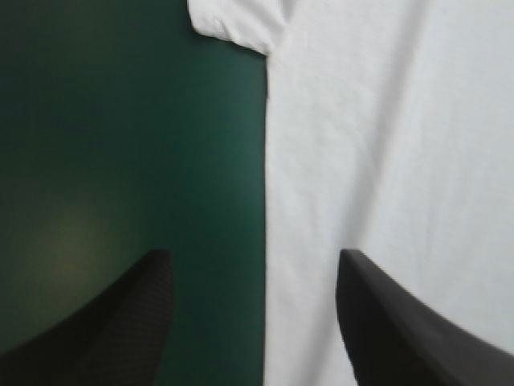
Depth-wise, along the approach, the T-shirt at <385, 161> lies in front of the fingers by 16.7 cm.
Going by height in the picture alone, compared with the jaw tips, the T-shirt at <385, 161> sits higher.
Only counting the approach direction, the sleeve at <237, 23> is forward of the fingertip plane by 22.5 cm.
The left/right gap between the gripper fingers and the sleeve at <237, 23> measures 1.2 cm left.
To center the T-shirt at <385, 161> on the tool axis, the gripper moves 9.4 cm right and 2.1 cm down.
